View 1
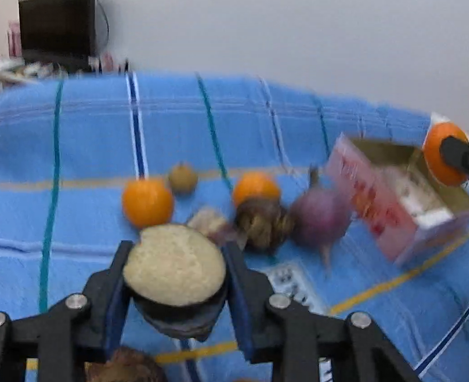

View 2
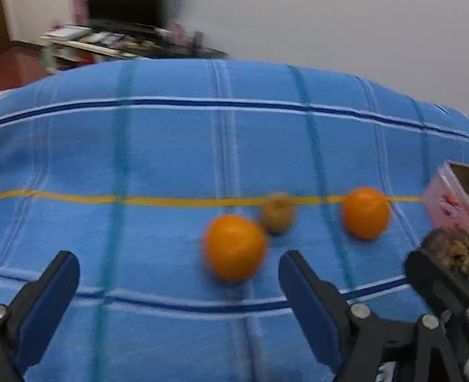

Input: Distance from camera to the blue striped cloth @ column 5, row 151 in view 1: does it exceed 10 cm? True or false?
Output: true
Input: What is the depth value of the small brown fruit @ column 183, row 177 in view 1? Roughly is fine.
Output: 23 cm
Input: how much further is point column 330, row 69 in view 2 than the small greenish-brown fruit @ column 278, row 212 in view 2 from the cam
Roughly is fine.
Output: 99 cm
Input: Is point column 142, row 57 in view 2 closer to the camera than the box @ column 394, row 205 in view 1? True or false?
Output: false
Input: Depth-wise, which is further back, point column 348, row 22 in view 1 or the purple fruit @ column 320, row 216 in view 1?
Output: point column 348, row 22 in view 1
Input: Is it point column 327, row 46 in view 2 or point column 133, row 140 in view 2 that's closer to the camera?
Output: point column 133, row 140 in view 2
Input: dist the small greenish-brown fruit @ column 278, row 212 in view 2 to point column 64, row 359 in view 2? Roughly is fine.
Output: 16 cm
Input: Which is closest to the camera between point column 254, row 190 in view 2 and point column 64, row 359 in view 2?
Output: point column 64, row 359 in view 2
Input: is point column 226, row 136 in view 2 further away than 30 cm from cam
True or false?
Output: false
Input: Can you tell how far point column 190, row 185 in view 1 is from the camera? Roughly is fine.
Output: 24 cm
